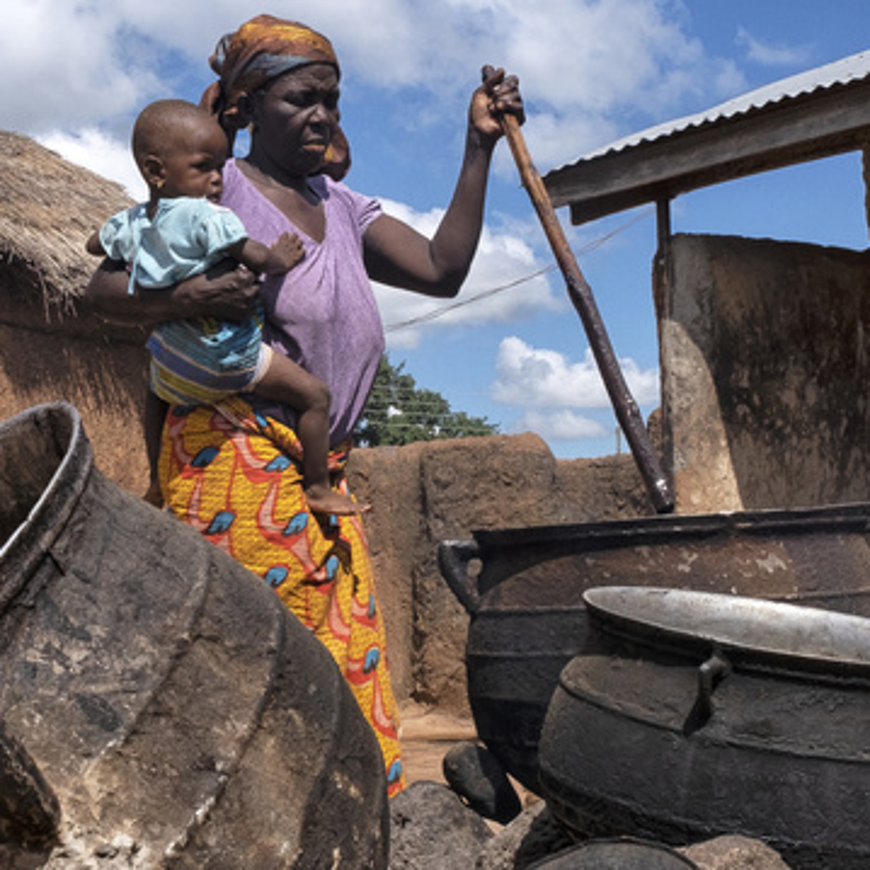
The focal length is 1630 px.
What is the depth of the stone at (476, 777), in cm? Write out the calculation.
Endpoints: (449, 747), (516, 815)
True span ≈ 27.1 cm
Span in pixels = √((516 − 449)² + (815 − 747)²) = 95 px
Distance from the camera = focal length × true span / span in pixels = 1630 × 27.1 / 95 = 465.0 cm
